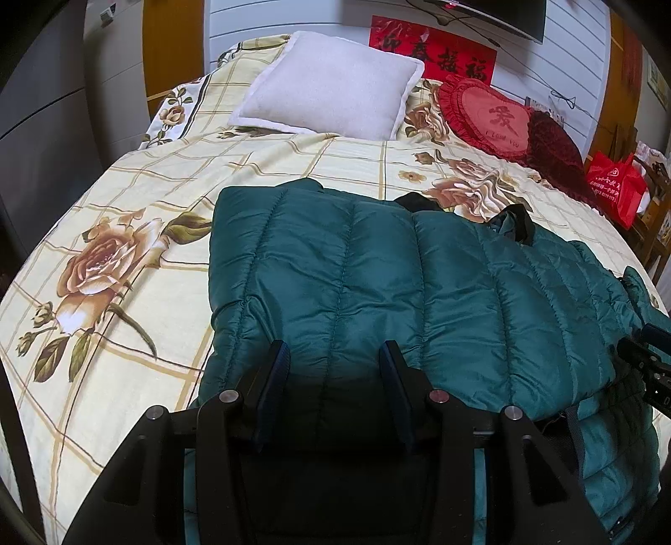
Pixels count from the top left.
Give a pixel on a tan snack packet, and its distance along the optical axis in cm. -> I can't tell, because I don't see any tan snack packet.
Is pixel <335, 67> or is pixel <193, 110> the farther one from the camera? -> Looks like pixel <193, 110>.
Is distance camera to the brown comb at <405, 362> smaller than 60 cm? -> I don't see any brown comb in this image.
